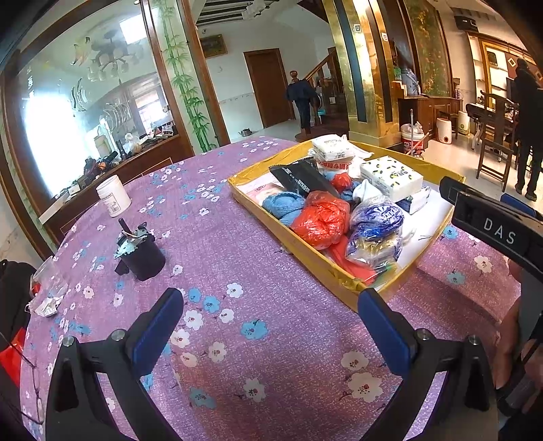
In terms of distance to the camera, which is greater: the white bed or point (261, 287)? I don't see the white bed anywhere in the frame.
Would point (415, 86) be farther from the viewpoint than the black pen holder? True or false? True
How much is the distance from point (341, 101) to point (309, 294)? About 362 cm
Does the camera see the red plastic bag @ (322, 217) at a greater distance than point (347, 391)? True or false? True
Depth reading at the white jar @ (114, 196)? About 49 cm
What is the true 3D distance from point (255, 56) to point (219, 127)? About 420 cm
